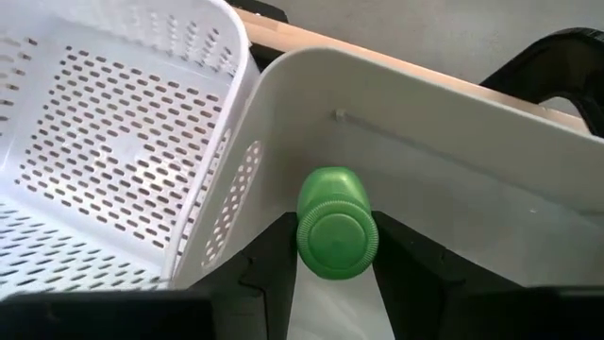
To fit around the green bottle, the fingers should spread 0.8 in.
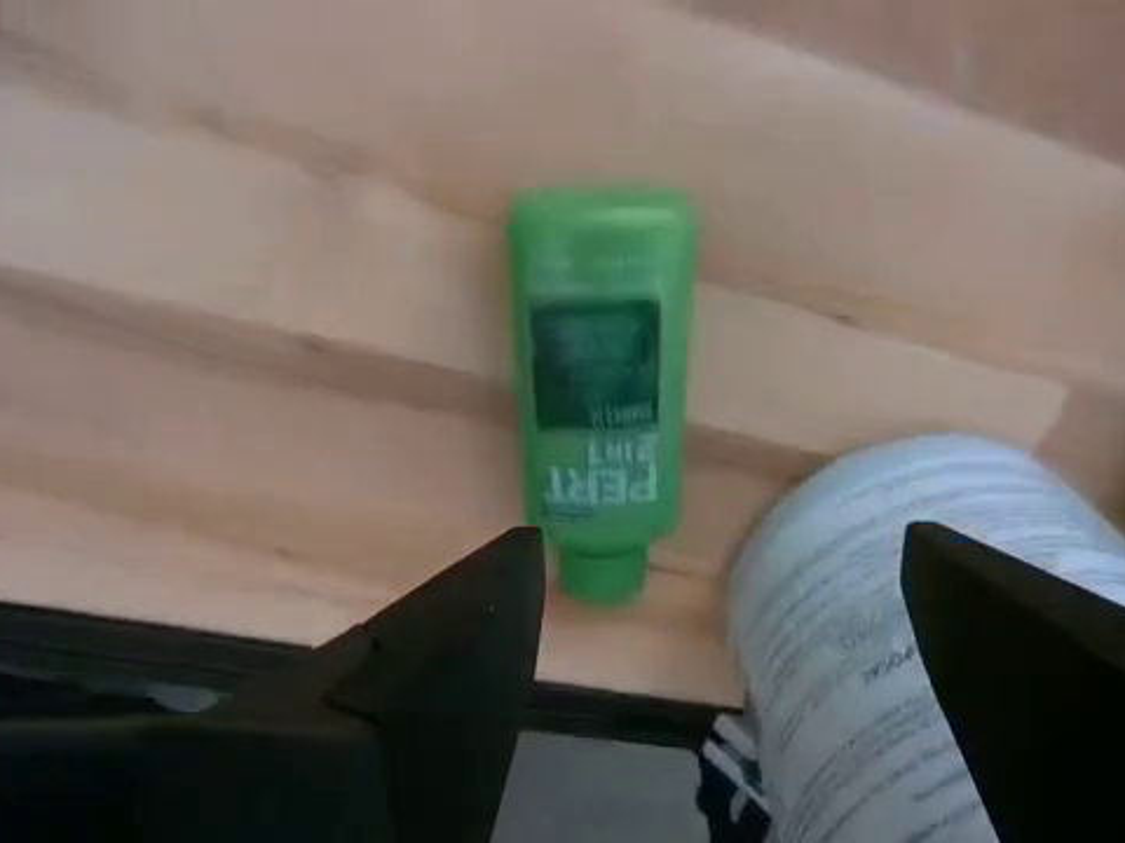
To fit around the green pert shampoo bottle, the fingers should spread 1.4 in.
